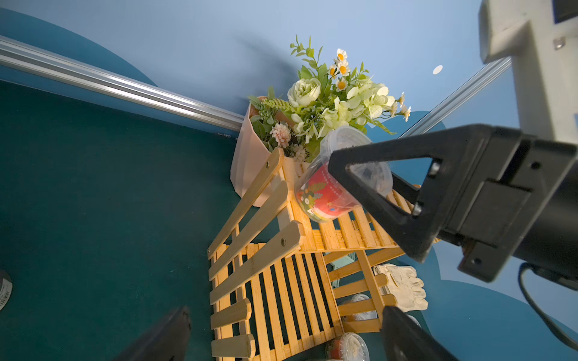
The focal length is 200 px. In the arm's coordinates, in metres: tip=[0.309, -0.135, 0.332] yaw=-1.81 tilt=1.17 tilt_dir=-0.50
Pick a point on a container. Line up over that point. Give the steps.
Container: at (324, 199)
Where the gripper would land: (181, 341)
Gap right in the image ~ 0.045 m
Gap up in the image ~ 0.081 m
Image right, in the arm's axes = (cos(yaw), sin(yaw)) = (cos(-1.81), sin(-1.81)) = (-0.237, -0.972)
Image up, in the arm's axes = (-sin(yaw), cos(yaw)) = (0.972, -0.237)
Move = gap right * image right + gap up * image up = 0.045 * (-0.237, -0.972) + 0.081 * (0.972, -0.237) = (0.068, -0.063) m
Target = tip + move = (0.309, -0.135) + (0.068, -0.063) = (0.377, -0.198) m
Length of the move = sqrt(0.068**2 + (-0.063)**2) = 0.093 m
Lined up to begin with (within 0.02 m)? 0.093 >= 0.02, so no
